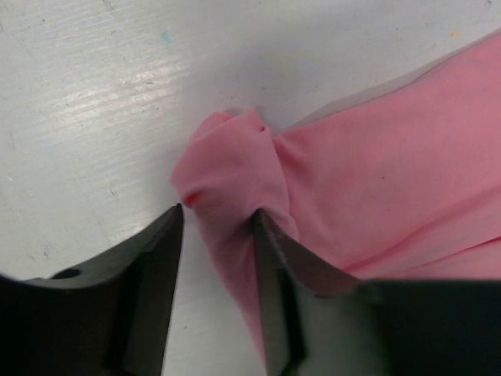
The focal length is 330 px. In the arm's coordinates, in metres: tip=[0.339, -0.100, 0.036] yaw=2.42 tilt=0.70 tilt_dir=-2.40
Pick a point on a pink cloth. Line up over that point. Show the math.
Pink cloth: at (386, 186)
Spot straight below the gripper: (216, 208)
Error right in the picture ≈ 0.093 m
Error up in the picture ≈ 0.007 m
Picture right, in the arm's axes = (cos(yaw), sin(yaw)) = (cos(2.42), sin(2.42)) = (-0.751, 0.661)
Picture up, in the arm's axes = (-sin(yaw), cos(yaw)) = (-0.661, -0.751)
Move = error right · picture right + error up · picture up = 0.093 · (-0.751, 0.661) + 0.007 · (-0.661, -0.751) = (-0.074, 0.056) m
Goal = tip + move = (0.339, -0.100) + (-0.074, 0.056) = (0.265, -0.044) m
Length of the move = √((-0.074)² + 0.056²) = 0.093 m
Already lined up (within 0.02 m)? 0.093 ≥ 0.02, so no
